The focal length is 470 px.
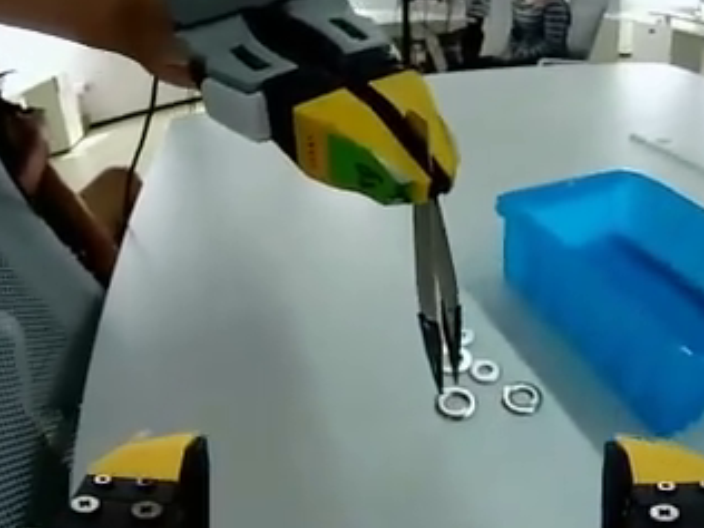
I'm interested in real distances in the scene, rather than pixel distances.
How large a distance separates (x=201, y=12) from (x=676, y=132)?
0.59 m

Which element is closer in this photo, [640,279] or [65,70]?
[640,279]

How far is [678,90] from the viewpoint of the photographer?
0.69m

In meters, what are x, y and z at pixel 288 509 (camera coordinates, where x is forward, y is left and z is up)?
(0.172, 0.028, -0.099)

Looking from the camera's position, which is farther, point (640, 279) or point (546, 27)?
point (546, 27)

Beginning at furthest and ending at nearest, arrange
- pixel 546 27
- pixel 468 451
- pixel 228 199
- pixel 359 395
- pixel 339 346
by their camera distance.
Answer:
1. pixel 546 27
2. pixel 228 199
3. pixel 339 346
4. pixel 359 395
5. pixel 468 451

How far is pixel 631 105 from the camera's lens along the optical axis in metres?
0.60

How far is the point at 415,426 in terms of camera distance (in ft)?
0.66

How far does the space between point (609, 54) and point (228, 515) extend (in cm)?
468.2

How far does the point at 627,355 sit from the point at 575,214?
0.13m

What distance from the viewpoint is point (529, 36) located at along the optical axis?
2002mm

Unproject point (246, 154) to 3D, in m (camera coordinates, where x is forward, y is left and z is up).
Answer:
(0.539, 0.127, 0.127)

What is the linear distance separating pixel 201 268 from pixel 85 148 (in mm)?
4106

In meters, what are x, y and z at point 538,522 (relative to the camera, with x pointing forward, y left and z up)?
(0.151, -0.067, -0.101)

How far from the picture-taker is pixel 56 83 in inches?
128.59

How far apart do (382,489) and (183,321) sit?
0.17 m

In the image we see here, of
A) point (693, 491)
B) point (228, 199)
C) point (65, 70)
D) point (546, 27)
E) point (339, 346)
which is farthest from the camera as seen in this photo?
point (65, 70)

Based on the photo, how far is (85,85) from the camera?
3845mm

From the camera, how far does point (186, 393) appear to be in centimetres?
23.2

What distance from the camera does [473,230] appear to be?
34.1cm

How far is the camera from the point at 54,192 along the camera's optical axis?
0.69 m

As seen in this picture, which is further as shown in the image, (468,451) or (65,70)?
(65,70)

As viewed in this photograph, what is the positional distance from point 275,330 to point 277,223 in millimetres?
135
